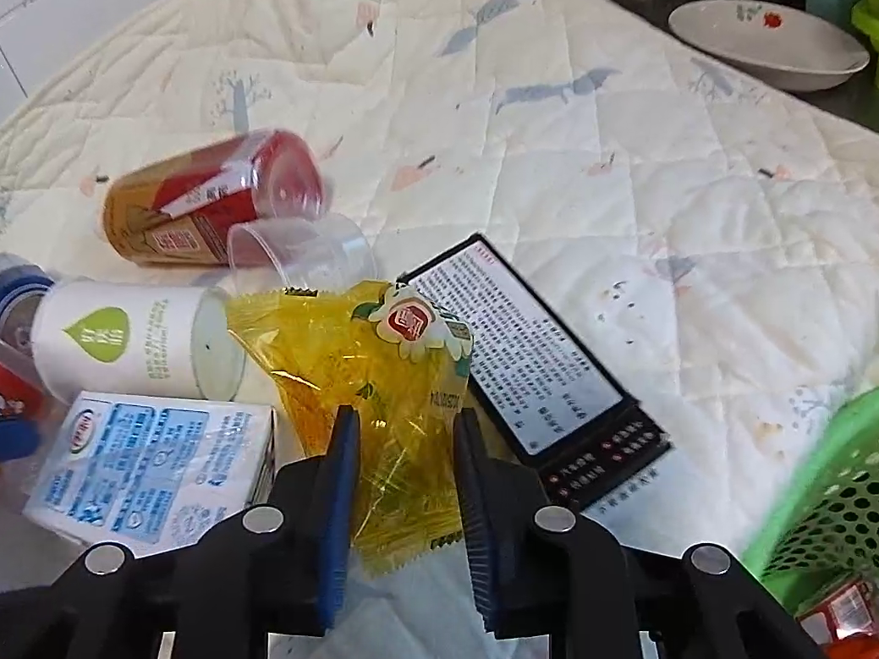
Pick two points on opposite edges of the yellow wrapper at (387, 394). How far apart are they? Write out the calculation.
True span ≈ 5.2 cm
Endpoints: (302, 443), (471, 347)
Span in pixels = √((471 − 302)² + (443 − 347)²) = 194 px
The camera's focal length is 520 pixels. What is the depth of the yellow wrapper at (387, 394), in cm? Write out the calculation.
Depth = focal length × true span / span in pixels = 520 × 5.2 / 194 = 13.9 cm
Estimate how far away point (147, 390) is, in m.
0.196
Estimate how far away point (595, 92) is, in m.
0.316
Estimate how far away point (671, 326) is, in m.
0.190
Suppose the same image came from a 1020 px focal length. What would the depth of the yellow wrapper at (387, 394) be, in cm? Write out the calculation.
Depth = focal length × true span / span in pixels = 1020 × 5.2 / 194 = 27.3 cm
